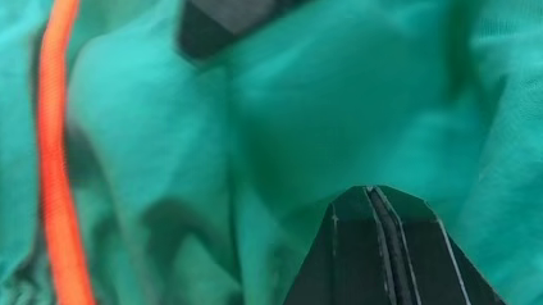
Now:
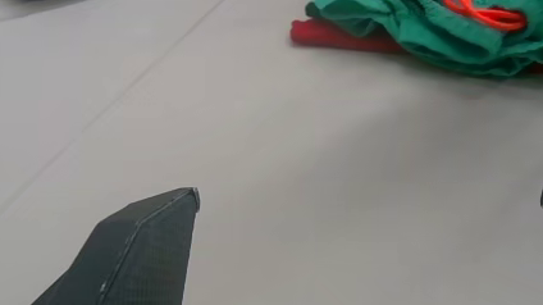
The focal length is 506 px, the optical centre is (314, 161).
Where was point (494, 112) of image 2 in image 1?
out of view
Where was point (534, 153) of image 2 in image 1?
out of view
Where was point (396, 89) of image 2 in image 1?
out of view
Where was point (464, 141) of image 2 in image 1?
out of view
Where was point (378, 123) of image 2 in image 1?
out of view
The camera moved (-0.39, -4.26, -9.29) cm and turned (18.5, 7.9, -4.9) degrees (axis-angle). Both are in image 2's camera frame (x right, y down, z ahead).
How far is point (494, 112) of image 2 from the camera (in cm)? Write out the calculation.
Same point in image 1: out of view, so can't triangulate
Estimated depth ≈ 38.8 cm
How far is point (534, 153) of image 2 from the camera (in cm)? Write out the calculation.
Same point in image 1: out of view, so can't triangulate
Estimated depth ≈ 34.8 cm
